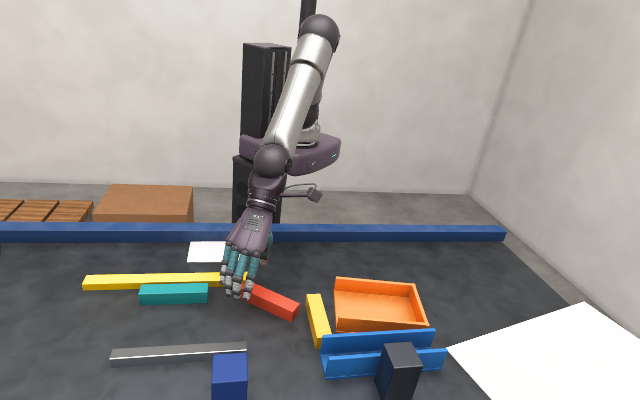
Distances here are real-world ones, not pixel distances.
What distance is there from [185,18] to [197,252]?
2.215 metres

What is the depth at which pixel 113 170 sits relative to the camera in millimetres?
2966

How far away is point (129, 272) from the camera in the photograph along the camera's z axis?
33.38 inches

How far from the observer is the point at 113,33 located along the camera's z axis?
2.554 metres

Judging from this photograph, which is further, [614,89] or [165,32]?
[165,32]

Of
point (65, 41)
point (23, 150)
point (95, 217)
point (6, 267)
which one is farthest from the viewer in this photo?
point (23, 150)

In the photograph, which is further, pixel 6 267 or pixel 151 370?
pixel 6 267

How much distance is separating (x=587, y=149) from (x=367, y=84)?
5.131 feet

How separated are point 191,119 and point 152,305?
7.771 feet

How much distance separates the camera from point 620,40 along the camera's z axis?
7.510 feet

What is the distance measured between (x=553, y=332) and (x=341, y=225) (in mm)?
549

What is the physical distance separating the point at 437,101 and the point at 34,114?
3.009 m

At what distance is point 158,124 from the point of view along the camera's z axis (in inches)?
113.15

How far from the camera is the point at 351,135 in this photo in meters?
3.209

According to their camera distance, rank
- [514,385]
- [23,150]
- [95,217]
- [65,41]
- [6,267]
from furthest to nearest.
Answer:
[23,150], [65,41], [95,217], [6,267], [514,385]

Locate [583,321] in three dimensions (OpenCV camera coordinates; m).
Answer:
(0.601, 0.277, 0.885)

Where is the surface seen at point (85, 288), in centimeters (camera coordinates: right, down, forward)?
(-47.1, 17.8, 77.9)

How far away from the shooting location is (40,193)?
9.071 feet

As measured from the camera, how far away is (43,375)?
1.996ft

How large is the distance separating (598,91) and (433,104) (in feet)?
3.726

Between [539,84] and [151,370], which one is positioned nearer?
[151,370]

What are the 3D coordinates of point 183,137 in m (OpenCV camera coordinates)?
(-1.040, -0.476, 2.953)

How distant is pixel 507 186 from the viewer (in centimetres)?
319.5
